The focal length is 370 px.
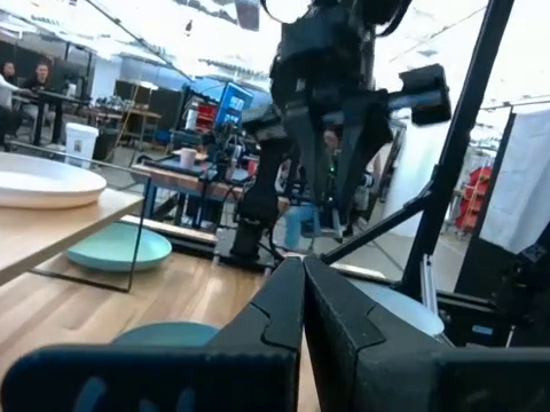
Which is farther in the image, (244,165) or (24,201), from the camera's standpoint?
(244,165)

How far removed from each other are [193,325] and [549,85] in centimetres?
383.4

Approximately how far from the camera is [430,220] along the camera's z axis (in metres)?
0.781

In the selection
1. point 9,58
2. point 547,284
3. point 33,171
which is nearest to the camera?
point 33,171

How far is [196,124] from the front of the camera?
11.092 feet

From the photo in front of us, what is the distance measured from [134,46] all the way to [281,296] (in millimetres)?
4968

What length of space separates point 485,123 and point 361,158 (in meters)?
4.346

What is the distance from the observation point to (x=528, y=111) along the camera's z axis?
2832mm

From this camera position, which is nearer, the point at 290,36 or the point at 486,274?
the point at 290,36

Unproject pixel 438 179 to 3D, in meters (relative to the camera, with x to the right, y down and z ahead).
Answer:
(0.338, -0.056, 0.770)

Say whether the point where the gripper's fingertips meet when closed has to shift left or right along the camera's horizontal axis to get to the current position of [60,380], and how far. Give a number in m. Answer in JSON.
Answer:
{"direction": "left", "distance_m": 0.029}

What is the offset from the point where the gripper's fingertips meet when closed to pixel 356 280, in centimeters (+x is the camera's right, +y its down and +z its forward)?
(17.2, 14.6, 71.1)

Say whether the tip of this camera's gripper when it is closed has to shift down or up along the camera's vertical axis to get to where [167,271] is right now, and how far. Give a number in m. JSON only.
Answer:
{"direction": "down", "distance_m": 0.098}

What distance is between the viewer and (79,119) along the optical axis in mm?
4404

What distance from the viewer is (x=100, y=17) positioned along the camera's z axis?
4263mm

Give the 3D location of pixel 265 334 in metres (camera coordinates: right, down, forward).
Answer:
(-0.002, 0.021, 0.062)

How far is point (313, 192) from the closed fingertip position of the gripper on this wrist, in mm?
199

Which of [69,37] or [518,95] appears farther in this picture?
[69,37]

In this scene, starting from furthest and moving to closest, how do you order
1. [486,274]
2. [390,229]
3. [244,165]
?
[486,274] > [244,165] > [390,229]

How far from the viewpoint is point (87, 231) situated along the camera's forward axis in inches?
14.03

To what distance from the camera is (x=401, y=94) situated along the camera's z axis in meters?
0.303

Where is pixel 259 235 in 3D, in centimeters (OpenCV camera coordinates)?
(-3.2, 6.1, 76.8)

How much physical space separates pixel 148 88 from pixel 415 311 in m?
4.460

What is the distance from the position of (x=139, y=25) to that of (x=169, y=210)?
3.111m

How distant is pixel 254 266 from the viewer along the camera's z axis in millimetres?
762

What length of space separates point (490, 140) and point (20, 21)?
544.8 cm

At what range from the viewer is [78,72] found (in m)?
4.411
